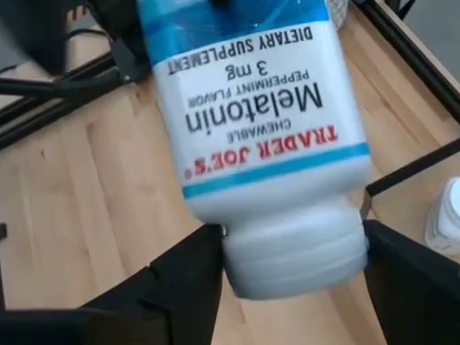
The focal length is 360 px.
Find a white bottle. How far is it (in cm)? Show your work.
Pixel: (255, 115)
Opposite edges: (172, 150), (355, 103)
Apparent span = √((355 − 172)² + (150 − 103)²) = 189 px
Actual span ≈ 4.8 cm
Distance from the camera = focal length × actual span ÷ apparent span = 360 × 4.8 ÷ 189 = 9.1 cm
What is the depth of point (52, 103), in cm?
66.8
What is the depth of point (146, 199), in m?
0.564
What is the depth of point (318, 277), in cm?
9.0
